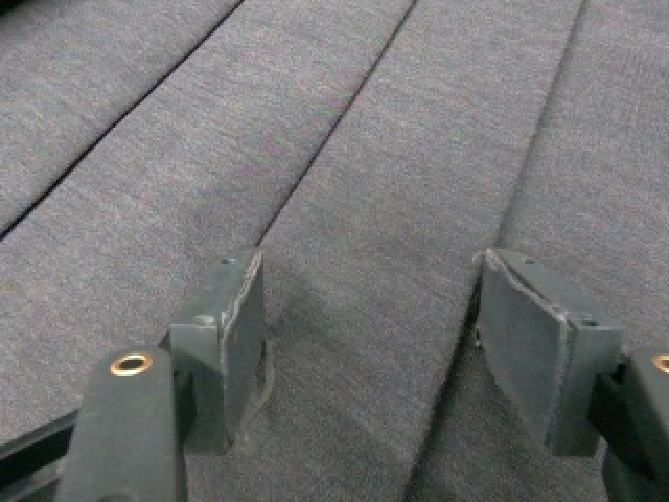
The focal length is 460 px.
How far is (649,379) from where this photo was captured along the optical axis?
0.188 feet

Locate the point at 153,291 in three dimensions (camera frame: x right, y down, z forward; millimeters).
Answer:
(-42, 9, 104)

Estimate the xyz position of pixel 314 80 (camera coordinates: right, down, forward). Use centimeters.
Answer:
(-0.6, -5.4, 14.4)

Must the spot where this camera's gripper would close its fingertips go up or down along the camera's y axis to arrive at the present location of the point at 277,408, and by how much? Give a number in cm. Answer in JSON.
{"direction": "down", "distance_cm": 2.5}

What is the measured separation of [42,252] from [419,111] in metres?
0.111

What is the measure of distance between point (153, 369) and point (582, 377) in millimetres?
59

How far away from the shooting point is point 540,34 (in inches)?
5.67

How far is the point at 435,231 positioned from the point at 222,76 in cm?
8.7

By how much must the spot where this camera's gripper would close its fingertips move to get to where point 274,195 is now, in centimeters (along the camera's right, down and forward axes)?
(-2.5, -2.2, 1.5)

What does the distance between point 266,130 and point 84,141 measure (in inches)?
2.29

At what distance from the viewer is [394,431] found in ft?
0.284

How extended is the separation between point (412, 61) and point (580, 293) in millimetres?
100

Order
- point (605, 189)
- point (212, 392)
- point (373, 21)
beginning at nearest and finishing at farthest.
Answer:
point (212, 392)
point (605, 189)
point (373, 21)

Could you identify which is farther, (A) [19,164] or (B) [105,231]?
(A) [19,164]

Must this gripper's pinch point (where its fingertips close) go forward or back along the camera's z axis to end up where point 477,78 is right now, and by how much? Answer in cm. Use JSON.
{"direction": "forward", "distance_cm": 2.6}

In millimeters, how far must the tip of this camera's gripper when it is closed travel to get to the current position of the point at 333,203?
24

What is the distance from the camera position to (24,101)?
0.151 metres

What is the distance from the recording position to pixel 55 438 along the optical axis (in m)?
0.061

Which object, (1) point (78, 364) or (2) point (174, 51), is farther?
(2) point (174, 51)

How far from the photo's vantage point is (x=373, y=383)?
0.300 feet

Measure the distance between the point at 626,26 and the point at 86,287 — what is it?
0.174m

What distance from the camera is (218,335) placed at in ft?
0.216

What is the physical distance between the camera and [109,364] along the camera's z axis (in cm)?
6.3

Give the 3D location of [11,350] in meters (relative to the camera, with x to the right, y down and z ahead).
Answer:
(-0.072, 0.022, 0.100)

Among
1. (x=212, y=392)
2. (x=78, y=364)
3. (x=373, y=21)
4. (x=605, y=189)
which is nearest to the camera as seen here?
(x=212, y=392)

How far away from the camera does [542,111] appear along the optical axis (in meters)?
0.132

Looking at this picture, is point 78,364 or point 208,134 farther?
point 208,134
